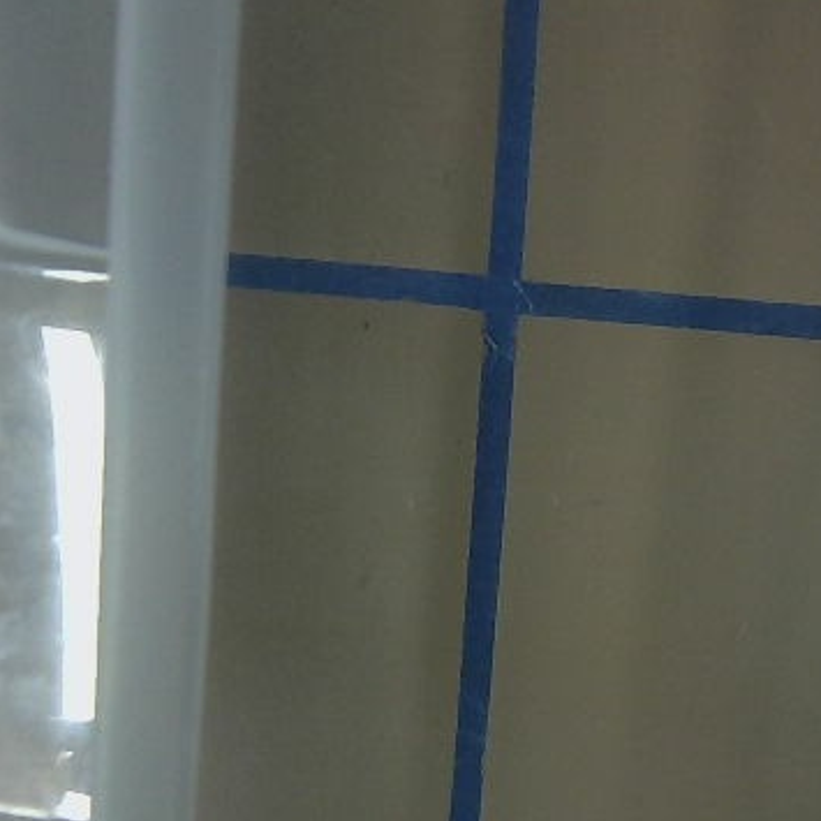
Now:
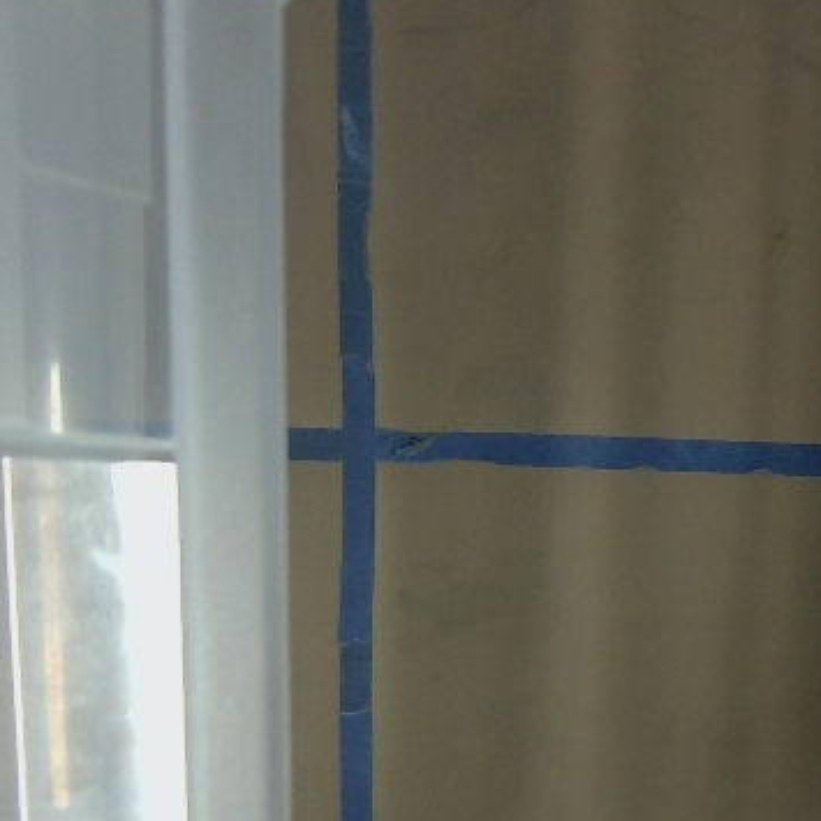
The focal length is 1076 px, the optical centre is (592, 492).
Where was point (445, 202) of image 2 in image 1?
out of view
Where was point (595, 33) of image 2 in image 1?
out of view
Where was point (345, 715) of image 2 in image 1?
out of view
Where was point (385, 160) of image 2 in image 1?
out of view
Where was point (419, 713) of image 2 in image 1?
out of view
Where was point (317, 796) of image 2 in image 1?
out of view
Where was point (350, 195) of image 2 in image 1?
out of view
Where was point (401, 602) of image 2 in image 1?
out of view
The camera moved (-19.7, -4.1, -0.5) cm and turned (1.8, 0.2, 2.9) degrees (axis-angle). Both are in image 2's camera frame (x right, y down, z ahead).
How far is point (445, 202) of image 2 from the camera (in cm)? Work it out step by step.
In image 1: out of view, so can't triangulate
Depth ≈ 31.5 cm
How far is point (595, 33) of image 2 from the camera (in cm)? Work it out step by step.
In image 1: out of view, so can't triangulate
Depth ≈ 30.8 cm
